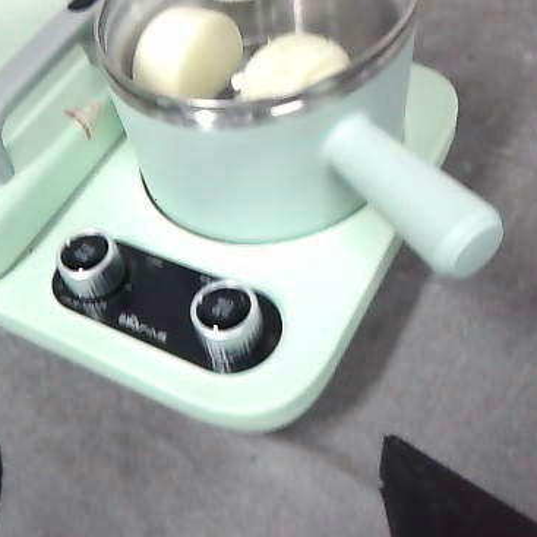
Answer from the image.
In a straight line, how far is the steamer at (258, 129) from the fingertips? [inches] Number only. 7.7
